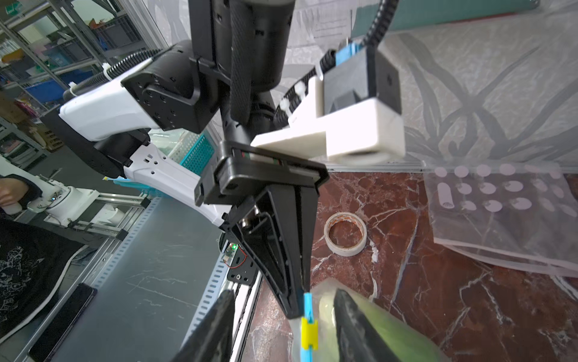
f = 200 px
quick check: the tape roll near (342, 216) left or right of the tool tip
Right.

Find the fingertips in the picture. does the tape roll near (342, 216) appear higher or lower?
Higher.

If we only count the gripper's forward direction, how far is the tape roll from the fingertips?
34.4 centimetres.

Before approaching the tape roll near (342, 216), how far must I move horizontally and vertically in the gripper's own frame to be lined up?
Right by 14.1 centimetres and down by 20.1 centimetres.

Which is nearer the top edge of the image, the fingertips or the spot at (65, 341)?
The fingertips.

